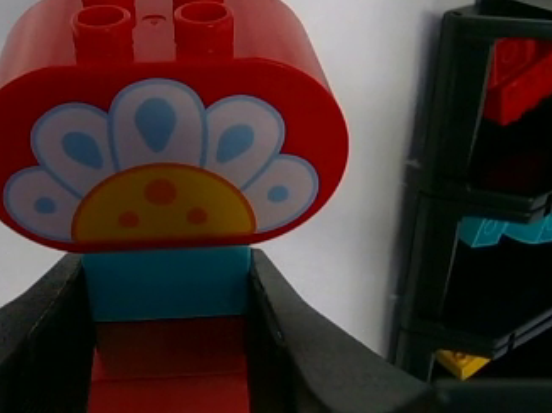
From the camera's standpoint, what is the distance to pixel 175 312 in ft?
0.444

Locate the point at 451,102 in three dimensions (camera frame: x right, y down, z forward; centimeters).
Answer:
(10.4, -6.3, 40.9)

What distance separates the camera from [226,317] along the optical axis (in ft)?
0.457

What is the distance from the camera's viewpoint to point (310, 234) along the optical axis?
44.3cm

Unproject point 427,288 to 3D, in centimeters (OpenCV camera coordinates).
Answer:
(10.7, 5.9, 49.4)

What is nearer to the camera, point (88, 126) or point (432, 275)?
point (88, 126)

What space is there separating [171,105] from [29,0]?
0.196 metres

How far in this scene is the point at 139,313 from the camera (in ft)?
0.441

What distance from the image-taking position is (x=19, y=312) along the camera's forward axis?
99 millimetres

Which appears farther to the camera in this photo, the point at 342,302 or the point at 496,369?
the point at 496,369

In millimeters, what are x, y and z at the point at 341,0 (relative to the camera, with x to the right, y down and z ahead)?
(35, -112, 363)

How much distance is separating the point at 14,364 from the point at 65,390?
27 mm

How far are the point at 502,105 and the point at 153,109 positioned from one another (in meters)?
0.400

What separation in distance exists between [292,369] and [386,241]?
16.60 inches

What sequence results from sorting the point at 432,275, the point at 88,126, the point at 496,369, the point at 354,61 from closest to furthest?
1. the point at 88,126
2. the point at 354,61
3. the point at 432,275
4. the point at 496,369

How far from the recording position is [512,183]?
0.444 metres

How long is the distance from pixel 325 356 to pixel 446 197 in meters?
0.371

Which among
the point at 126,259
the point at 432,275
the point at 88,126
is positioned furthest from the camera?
the point at 432,275

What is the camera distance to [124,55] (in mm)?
99

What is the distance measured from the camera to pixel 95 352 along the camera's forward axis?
14.1cm

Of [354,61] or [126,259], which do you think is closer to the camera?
[126,259]

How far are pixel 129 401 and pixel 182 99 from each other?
0.269ft

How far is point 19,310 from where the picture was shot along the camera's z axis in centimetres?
10.0
